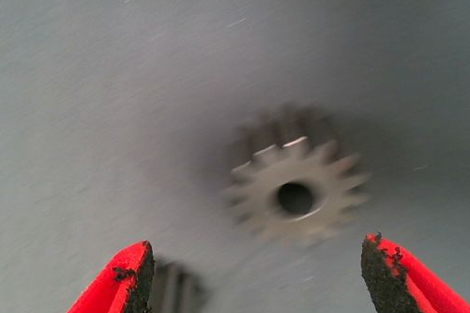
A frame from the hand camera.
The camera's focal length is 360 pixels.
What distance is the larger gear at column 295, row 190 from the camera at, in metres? 0.121 m
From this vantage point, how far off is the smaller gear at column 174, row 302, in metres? 0.155 m
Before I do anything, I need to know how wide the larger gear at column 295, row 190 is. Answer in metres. 0.040 m
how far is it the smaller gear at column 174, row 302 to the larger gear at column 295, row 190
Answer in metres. 0.077 m
